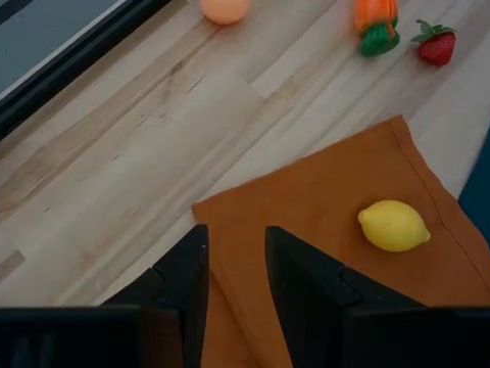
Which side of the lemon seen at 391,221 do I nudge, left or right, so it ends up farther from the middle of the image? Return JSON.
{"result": "left"}

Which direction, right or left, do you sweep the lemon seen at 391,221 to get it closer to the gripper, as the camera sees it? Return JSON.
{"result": "left"}

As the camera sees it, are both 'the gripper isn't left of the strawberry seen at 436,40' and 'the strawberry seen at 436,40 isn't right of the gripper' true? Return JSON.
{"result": "no"}

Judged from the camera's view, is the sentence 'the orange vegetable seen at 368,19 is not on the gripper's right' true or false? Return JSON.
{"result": "false"}

